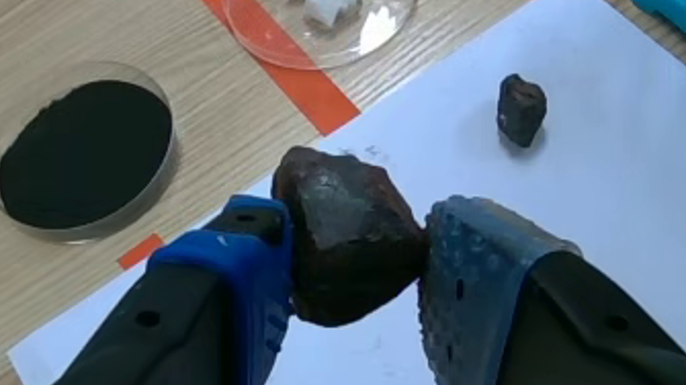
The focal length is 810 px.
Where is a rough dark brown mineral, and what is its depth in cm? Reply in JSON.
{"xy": [361, 246], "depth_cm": 14.4}
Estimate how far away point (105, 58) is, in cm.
39.1
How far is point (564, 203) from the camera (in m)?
0.316
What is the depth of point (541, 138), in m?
0.331
